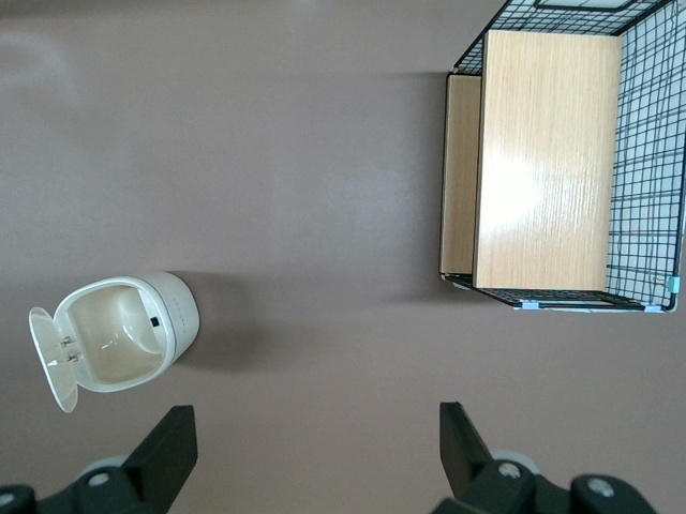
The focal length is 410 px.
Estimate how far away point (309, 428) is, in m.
0.632
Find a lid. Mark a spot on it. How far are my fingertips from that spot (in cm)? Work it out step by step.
Where the fingertips would meet: pixel (321, 399), depth: about 15.5 cm
Lid: pixel (54, 353), depth: about 39.6 cm
Ahead = object depth - fingertip depth = 39.6 - 15.5 = 24.1 cm
Right of the fingertips: about -27.4 cm
Down from the fingertips: about 4.0 cm
Distance = sqrt(ahead^2 + right^2 + down^2) = sqrt(24.1^2 + (-27.4)^2 + 4.0^2) = 36.7 cm
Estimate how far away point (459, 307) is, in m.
0.625
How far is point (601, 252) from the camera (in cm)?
47.5
